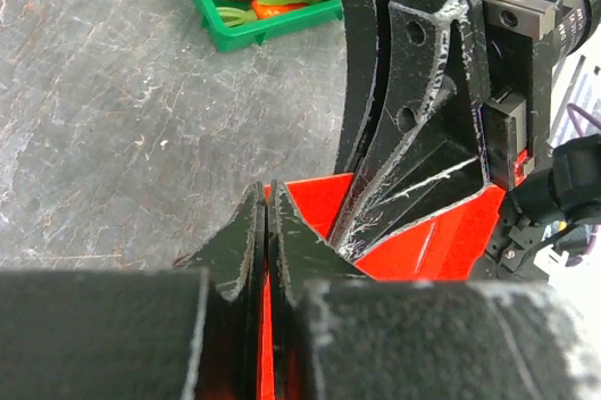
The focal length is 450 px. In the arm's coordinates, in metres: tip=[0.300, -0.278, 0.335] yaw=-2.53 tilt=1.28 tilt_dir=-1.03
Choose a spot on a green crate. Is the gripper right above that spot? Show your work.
Green crate: at (270, 26)
Going straight down, the gripper lands at: (192, 279)
Error right in the picture ≈ 0.062 m
Error up in the picture ≈ 0.263 m
Picture right, in the arm's axes = (cos(yaw), sin(yaw)) = (cos(-2.53), sin(-2.53)) = (-0.819, -0.574)
Picture up, in the arm's axes = (-sin(yaw), cos(yaw)) = (0.574, -0.819)
Move = error right * picture right + error up * picture up = 0.062 * (-0.819, -0.574) + 0.263 * (0.574, -0.819) = (0.100, -0.251) m
New position = tip + move = (0.300, -0.278) + (0.100, -0.251) = (0.400, -0.529) m
Distance to move = sqrt(0.100^2 + (-0.251)^2) = 0.270 m
Lined up (within 0.02 m)? 0.270 >= 0.02, so no
